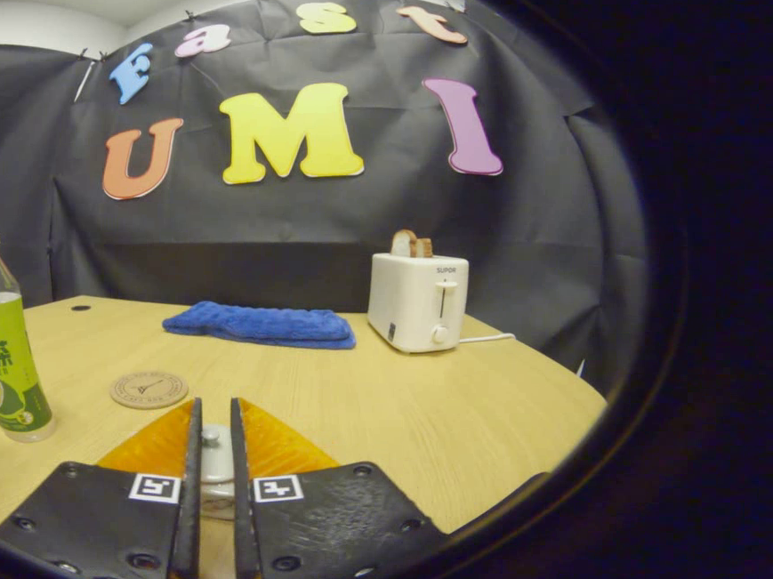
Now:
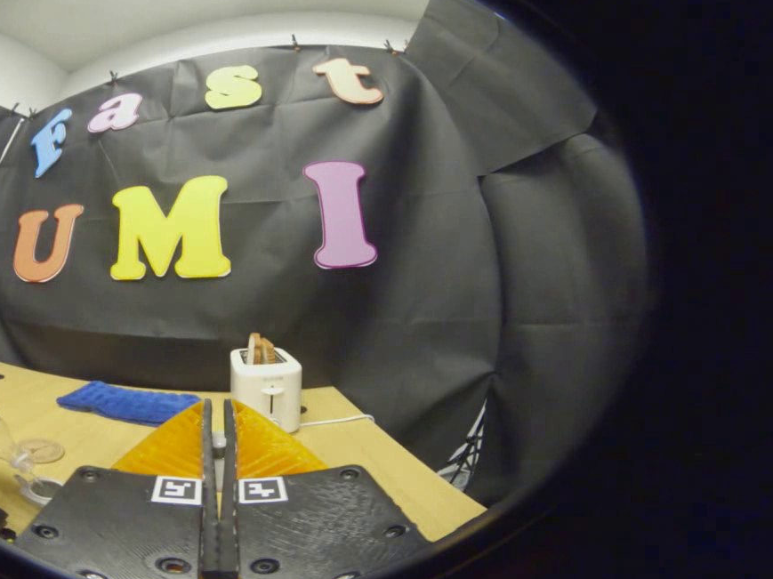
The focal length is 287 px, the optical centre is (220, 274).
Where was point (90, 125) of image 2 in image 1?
[177, 52]
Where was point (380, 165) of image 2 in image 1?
[485, 92]
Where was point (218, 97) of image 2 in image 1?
[313, 24]
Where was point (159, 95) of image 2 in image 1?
[248, 25]
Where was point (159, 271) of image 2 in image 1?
[282, 171]
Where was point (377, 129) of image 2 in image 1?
[473, 63]
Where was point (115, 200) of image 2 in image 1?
[222, 107]
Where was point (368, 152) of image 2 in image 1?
[472, 79]
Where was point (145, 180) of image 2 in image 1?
[254, 88]
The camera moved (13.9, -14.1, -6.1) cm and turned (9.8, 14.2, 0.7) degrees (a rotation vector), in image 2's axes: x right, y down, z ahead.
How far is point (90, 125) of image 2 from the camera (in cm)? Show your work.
In image 1: (177, 52)
Lens distortion: too large to triangulate
Estimated depth ≈ 90.3 cm
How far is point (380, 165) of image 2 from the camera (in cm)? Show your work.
In image 1: (485, 92)
Lens distortion: too large to triangulate
Estimated depth ≈ 58.6 cm
